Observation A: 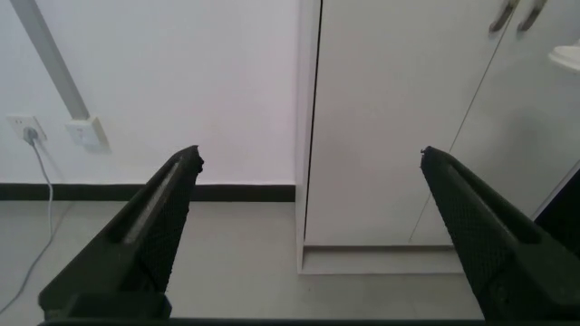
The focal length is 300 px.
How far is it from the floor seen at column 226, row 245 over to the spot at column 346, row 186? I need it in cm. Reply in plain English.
About 45.8 centimetres.

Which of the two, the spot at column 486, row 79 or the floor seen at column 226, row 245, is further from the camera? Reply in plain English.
That would be the floor seen at column 226, row 245.

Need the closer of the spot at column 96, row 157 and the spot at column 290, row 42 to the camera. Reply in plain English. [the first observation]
Going with the spot at column 290, row 42.

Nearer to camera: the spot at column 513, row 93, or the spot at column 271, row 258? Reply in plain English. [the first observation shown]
It looks like the spot at column 513, row 93 is nearer.

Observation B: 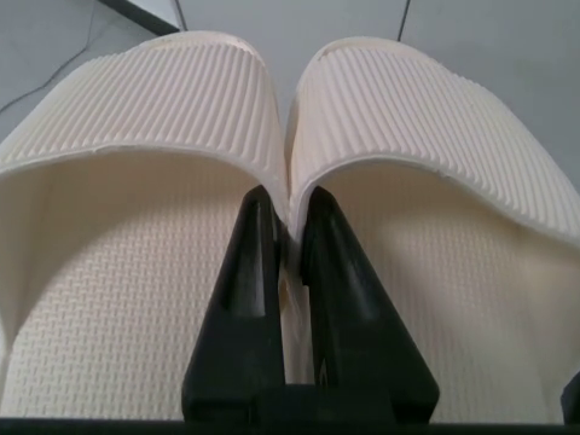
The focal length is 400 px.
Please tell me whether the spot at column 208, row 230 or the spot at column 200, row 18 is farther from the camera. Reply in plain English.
The spot at column 200, row 18, I'd say.

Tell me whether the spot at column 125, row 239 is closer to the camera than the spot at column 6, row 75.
Yes.

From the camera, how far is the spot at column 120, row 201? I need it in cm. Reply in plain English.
Maybe 16.0 centimetres.

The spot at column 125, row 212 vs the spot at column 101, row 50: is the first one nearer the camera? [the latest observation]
Yes.

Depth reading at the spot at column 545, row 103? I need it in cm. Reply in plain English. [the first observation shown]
It's about 49.0 centimetres away.

